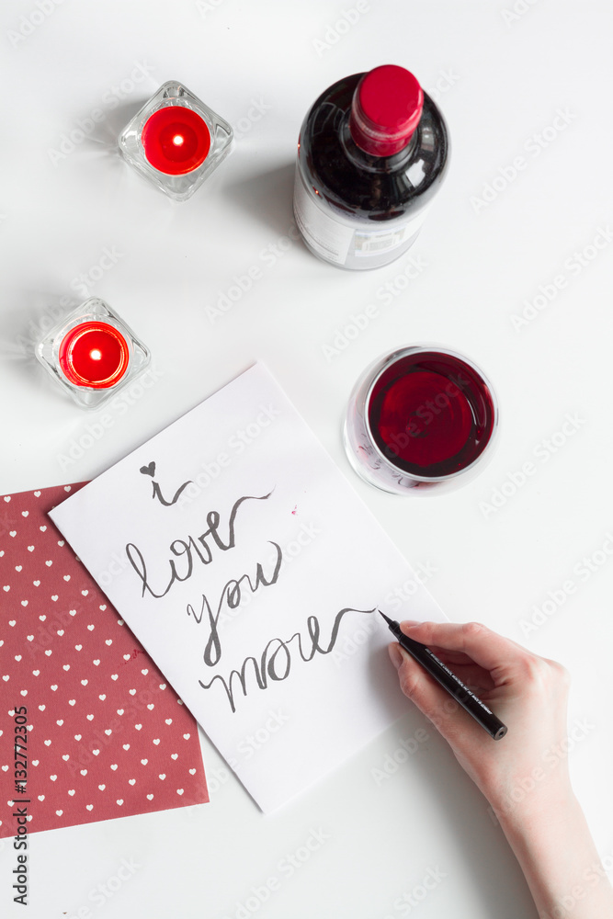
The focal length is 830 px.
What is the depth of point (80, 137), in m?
0.472
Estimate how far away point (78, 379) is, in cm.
45.6
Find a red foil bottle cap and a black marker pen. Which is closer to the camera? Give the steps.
Red foil bottle cap: pixel (385, 110), depth ~ 33.8 cm
Black marker pen: pixel (448, 682), depth ~ 45.3 cm
Depths: 33.8 < 45.3
Closer: red foil bottle cap
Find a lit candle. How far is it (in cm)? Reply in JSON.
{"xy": [175, 141], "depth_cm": 46.1}
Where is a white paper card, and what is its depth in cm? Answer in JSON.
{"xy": [253, 584], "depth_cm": 48.1}
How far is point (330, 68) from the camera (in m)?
0.473
